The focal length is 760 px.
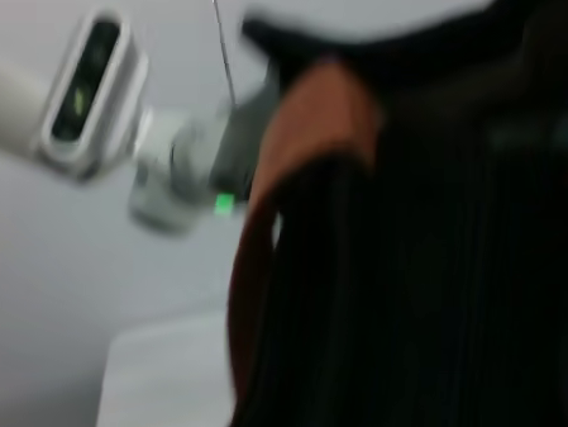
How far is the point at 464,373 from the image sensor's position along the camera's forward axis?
0.419ft

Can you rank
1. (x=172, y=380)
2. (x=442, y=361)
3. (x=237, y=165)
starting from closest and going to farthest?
(x=442, y=361)
(x=237, y=165)
(x=172, y=380)

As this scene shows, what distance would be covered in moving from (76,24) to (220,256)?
29.1cm

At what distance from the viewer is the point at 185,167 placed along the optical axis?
1.424 feet

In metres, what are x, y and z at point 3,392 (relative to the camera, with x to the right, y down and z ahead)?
(-0.307, 0.195, 0.849)

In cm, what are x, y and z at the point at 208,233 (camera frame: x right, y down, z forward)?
(-8.5, 2.3, 85.7)

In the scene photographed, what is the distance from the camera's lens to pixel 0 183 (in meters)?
0.805

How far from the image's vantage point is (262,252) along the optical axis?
0.148 meters

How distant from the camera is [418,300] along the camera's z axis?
0.450 feet

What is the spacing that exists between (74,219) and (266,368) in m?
0.725

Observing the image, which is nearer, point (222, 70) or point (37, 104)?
point (37, 104)

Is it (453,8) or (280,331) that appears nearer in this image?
(280,331)

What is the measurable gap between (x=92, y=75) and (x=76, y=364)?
51.3 cm

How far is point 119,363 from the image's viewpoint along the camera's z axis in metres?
0.808

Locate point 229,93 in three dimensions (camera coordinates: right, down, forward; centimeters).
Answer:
(-5.9, -13.0, 82.6)

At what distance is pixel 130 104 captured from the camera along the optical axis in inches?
17.21

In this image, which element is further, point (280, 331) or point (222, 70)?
point (222, 70)

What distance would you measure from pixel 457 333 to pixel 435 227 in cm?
2.1

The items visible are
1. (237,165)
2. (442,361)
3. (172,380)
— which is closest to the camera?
(442,361)

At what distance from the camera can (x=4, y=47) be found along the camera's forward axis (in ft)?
2.581

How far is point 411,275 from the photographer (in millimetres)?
140

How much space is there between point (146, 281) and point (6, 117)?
43.3cm

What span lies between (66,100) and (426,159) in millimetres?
315
